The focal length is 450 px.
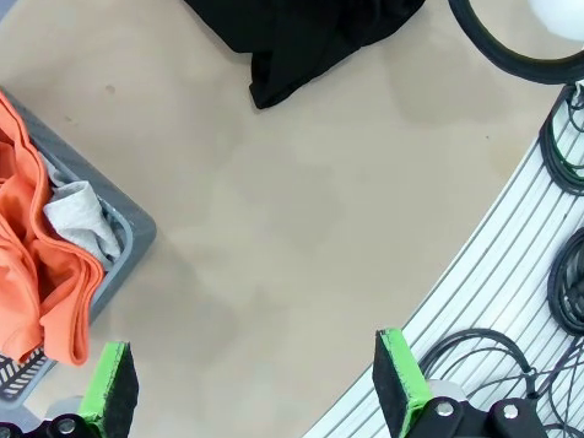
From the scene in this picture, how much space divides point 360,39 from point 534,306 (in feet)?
1.653

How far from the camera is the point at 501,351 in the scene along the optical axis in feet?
2.064

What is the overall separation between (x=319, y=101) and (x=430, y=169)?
0.459ft

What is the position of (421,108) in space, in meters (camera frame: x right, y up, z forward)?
(0.143, 0.119, 0.461)

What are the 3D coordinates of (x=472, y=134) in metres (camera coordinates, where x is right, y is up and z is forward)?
(0.205, 0.093, 0.466)

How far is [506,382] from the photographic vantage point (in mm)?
630

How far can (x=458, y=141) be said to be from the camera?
0.465m

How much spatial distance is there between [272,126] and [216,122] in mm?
59

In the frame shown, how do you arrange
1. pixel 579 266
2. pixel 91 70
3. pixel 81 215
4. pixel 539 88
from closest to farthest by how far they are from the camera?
pixel 81 215
pixel 91 70
pixel 539 88
pixel 579 266

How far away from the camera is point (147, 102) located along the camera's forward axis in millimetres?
441

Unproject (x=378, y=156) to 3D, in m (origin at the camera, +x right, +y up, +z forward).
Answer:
(0.092, 0.065, 0.460)

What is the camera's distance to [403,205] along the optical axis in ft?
1.522

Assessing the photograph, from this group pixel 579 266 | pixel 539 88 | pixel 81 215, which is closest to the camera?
pixel 81 215

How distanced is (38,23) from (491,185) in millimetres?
559

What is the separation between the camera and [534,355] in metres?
0.637

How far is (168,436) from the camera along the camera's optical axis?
45.9 centimetres

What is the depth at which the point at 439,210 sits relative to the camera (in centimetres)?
46.7

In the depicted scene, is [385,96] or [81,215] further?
[385,96]

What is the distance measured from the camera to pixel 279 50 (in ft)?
1.310

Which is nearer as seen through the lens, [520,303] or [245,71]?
[245,71]

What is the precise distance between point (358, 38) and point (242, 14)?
0.118 meters

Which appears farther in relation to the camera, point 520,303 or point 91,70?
point 520,303

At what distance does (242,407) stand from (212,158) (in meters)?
0.275
